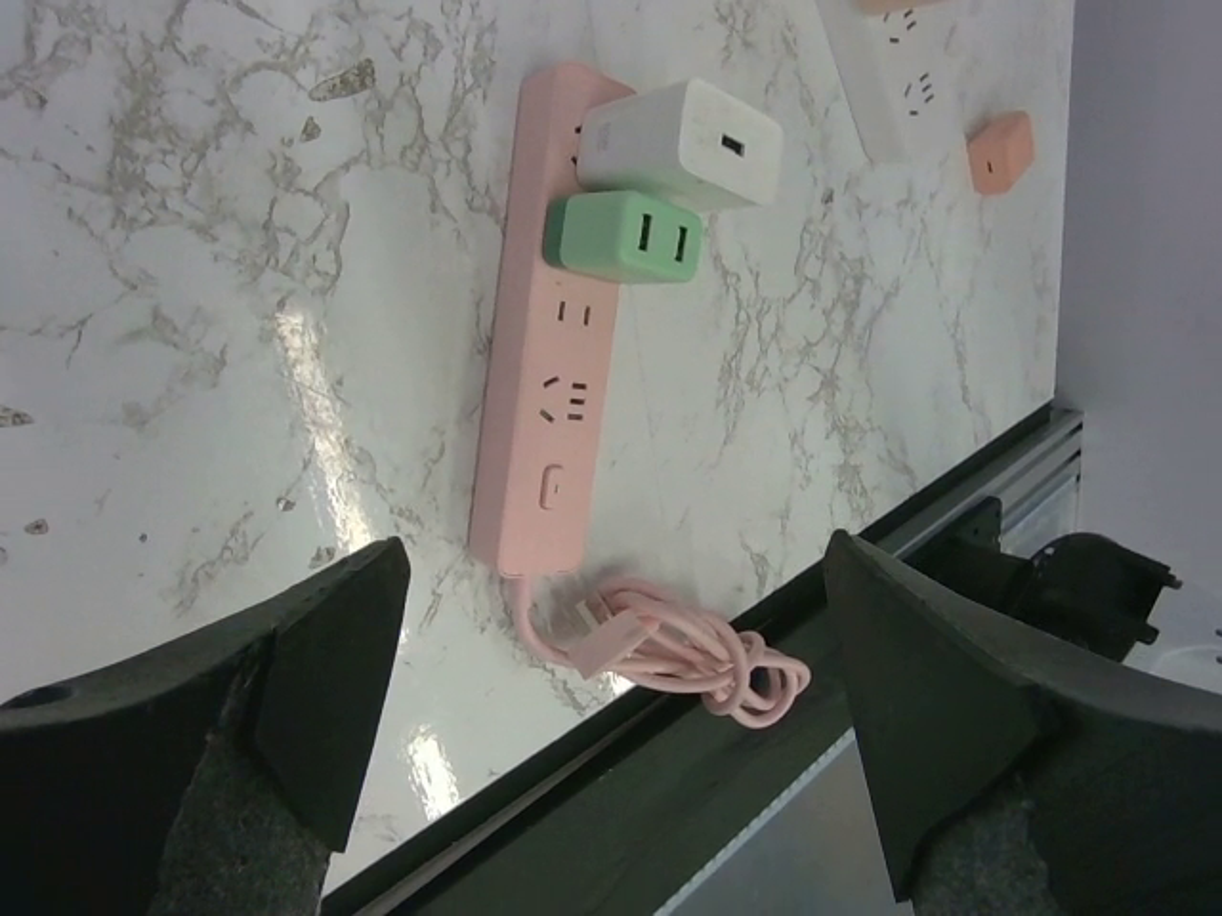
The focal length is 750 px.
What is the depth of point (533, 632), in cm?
33.1
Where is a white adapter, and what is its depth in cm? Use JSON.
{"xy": [690, 144], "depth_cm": 25.0}
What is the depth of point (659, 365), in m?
0.372
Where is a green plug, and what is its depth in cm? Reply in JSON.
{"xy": [625, 237], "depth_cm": 25.4}
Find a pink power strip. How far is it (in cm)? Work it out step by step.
Location: (554, 325)
Edge pixels: (524, 575), (584, 67)
Span in pixels = √((584 − 524)² + (575 − 67)²) = 512 px
Real span ≈ 20.0 cm
Distance = focal length × real span ÷ span in pixels = 750 × 20.0 ÷ 512 = 29.3 cm
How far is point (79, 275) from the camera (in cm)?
21.6
